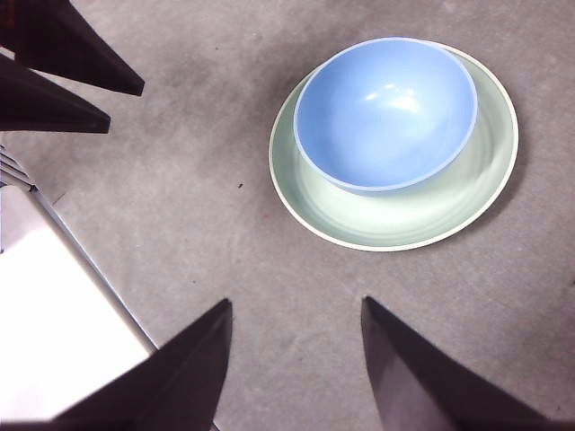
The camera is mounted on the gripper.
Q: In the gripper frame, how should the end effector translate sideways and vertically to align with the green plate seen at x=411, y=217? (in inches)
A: 3.7 to the right, then 1.9 down
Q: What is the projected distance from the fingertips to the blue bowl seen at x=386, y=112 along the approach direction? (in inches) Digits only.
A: 10.4
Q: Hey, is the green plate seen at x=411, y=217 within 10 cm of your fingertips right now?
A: No.
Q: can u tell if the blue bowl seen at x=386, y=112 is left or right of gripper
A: right
